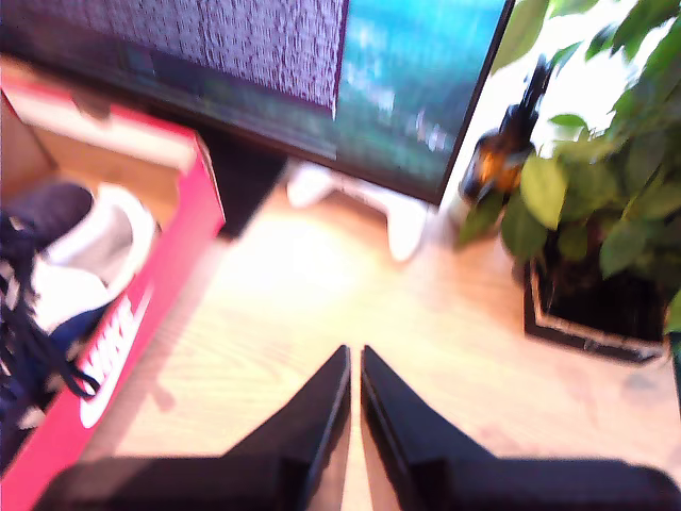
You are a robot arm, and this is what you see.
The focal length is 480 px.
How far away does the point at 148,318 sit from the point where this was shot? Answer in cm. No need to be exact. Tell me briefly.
Roughly 41 cm from the viewpoint.
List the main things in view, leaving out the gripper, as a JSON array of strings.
["shoebox", "shoes", "screen", "white game controller", "dark-necked bottle", "potted plant", "wooden table"]
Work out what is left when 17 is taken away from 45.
Taking 17 away from 45 leaves 28.
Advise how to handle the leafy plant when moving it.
Grip it by its dark pot and keep it upright so the leaves aren't crushed and nothing spills.
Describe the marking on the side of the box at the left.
It has a white swoosh with the word NIKE on a red background.
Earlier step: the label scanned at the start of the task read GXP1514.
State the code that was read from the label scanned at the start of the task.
The label read GXP1514.
